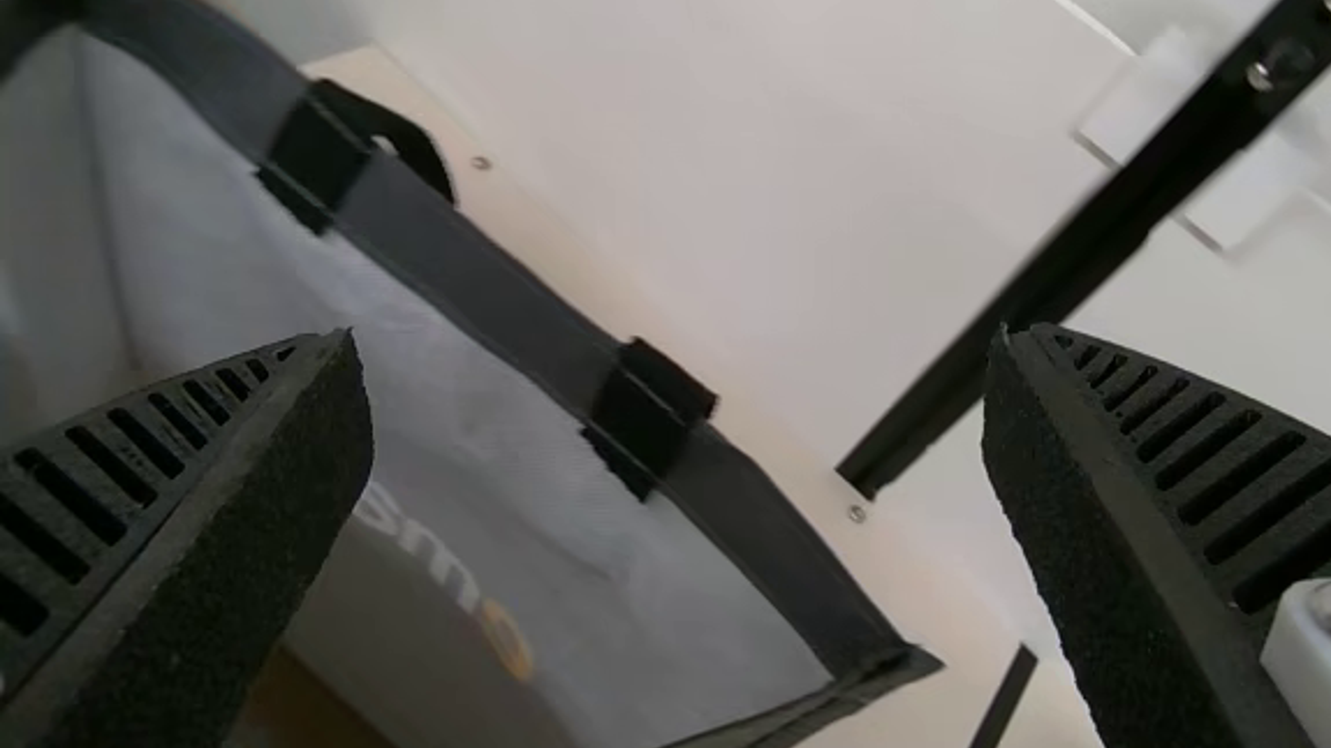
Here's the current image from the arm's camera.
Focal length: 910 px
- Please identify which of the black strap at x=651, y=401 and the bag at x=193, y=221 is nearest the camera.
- The black strap
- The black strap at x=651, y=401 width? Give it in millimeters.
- ~25 mm
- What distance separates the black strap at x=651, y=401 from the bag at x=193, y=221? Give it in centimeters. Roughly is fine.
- ~16 cm
